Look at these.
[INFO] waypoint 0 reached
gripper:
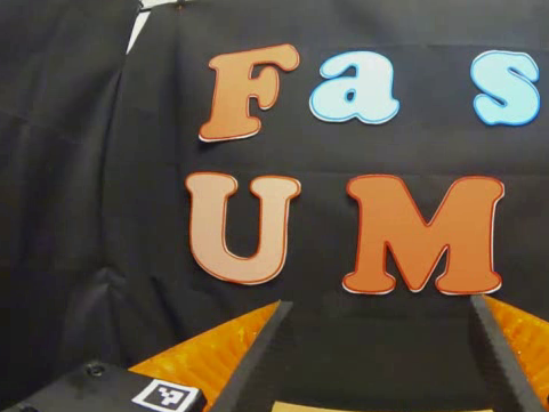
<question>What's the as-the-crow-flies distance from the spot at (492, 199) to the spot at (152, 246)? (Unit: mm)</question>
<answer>829 mm or so.</answer>
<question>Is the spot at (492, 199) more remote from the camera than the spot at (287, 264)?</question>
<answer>no</answer>
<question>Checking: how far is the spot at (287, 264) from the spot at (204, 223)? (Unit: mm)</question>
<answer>approx 232 mm</answer>
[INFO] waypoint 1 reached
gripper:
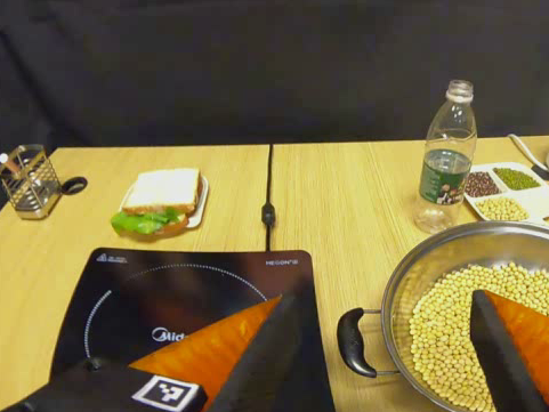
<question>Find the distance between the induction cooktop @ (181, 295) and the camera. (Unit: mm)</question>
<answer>That's 367 mm.</answer>
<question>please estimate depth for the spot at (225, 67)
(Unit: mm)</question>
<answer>627 mm from the camera.</answer>
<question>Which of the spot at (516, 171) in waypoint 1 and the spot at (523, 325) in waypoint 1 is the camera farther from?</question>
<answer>That would be the spot at (516, 171) in waypoint 1.</answer>
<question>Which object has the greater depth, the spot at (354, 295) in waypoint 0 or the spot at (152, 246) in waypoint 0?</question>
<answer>The spot at (152, 246) in waypoint 0 is further.</answer>
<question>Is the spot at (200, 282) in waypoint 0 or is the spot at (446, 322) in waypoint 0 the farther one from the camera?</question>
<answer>The spot at (200, 282) in waypoint 0 is further.</answer>
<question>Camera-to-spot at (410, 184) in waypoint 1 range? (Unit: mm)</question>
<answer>Close to 562 mm.</answer>
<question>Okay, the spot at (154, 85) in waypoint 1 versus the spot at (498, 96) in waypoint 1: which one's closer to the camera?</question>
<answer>Pretty sure it's the spot at (498, 96) in waypoint 1.</answer>
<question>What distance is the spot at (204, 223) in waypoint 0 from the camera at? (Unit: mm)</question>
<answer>Looks like 893 mm.</answer>
